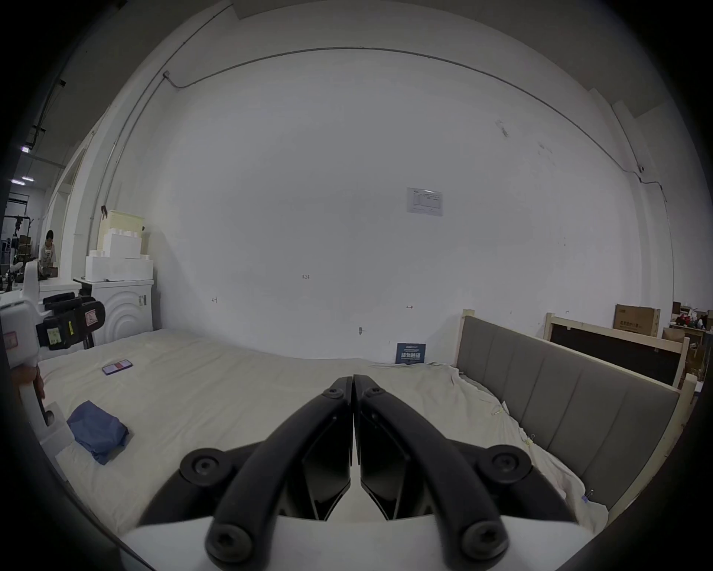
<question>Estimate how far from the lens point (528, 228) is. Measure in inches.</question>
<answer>The depth is 46.0 in.</answer>
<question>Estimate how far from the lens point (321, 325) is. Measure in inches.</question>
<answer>The depth is 47.2 in.</answer>
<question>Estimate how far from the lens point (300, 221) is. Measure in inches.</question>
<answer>The depth is 46.6 in.</answer>
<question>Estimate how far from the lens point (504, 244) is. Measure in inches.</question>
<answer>The depth is 46.3 in.</answer>
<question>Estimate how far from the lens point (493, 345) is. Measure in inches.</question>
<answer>The depth is 29.8 in.</answer>
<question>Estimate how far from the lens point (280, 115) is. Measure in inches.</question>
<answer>The depth is 45.5 in.</answer>
